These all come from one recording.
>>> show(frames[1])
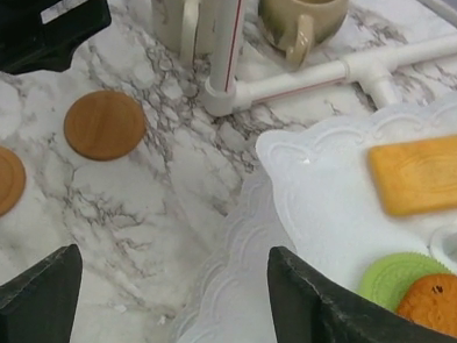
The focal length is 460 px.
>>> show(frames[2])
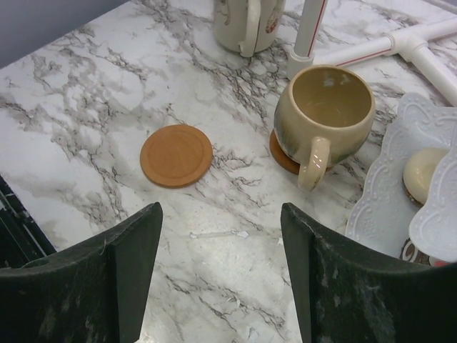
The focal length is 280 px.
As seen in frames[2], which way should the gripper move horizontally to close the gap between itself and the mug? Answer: right
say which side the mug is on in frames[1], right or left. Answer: right
